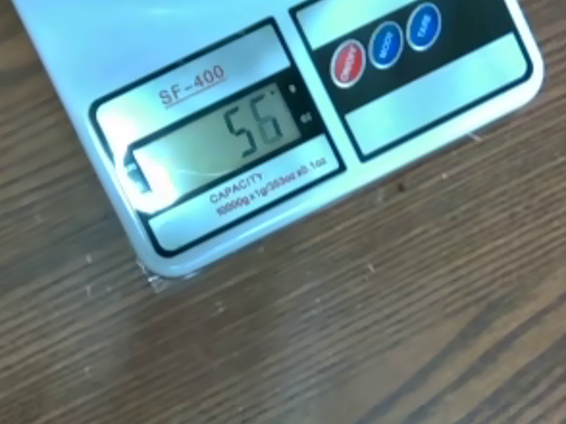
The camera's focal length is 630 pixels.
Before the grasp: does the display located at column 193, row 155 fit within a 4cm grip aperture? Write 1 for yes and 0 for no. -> 1
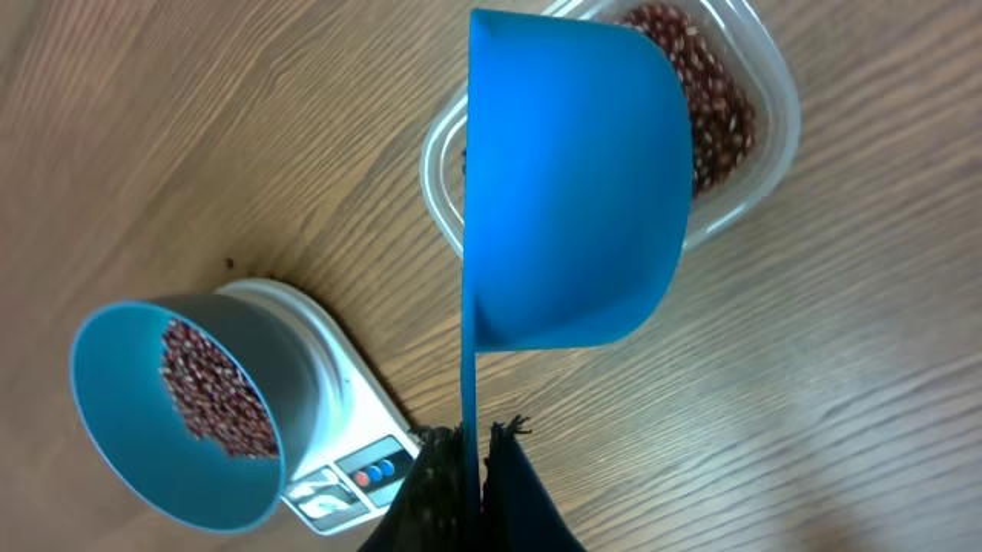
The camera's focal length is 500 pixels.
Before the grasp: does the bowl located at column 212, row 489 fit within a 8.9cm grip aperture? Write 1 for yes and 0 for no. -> 0
